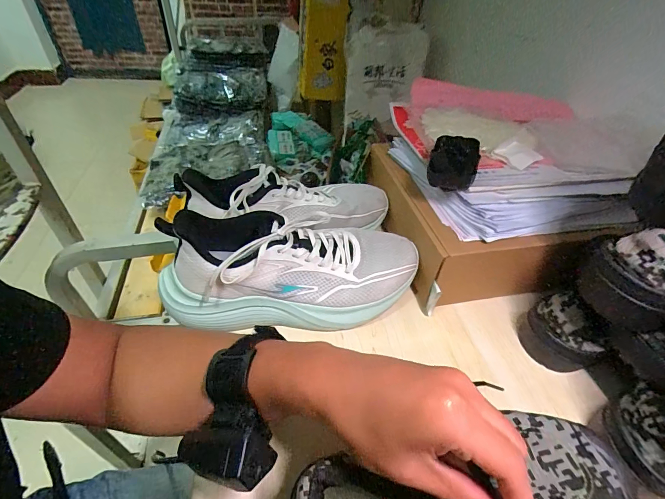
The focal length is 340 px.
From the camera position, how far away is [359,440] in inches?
7.57

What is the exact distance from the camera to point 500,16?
29.25 inches

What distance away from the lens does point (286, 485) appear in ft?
0.892

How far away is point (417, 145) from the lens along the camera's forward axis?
479mm

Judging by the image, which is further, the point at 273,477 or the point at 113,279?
the point at 113,279

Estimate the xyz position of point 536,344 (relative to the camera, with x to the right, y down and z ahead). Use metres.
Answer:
(0.209, 0.097, 0.350)

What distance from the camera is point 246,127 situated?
1394 millimetres

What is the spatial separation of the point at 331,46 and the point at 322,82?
129mm

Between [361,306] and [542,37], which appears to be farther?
[542,37]

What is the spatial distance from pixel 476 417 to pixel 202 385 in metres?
0.193

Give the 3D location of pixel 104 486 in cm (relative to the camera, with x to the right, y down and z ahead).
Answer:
(-29.0, 30.2, 43.3)

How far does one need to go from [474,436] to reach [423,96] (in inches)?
19.44

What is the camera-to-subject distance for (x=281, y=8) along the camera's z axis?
94.57 inches

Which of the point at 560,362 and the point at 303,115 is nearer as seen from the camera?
the point at 560,362

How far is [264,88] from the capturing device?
1.520m

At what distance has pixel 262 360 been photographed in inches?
9.73

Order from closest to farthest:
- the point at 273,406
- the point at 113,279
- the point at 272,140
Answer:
the point at 273,406 < the point at 113,279 < the point at 272,140

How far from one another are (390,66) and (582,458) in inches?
37.94

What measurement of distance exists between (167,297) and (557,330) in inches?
15.34

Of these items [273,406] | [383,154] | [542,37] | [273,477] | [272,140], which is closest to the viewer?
[273,406]

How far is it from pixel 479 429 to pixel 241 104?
61.23 inches

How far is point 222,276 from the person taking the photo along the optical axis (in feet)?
1.048

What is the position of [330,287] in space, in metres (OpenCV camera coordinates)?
(-0.003, 0.041, 0.364)
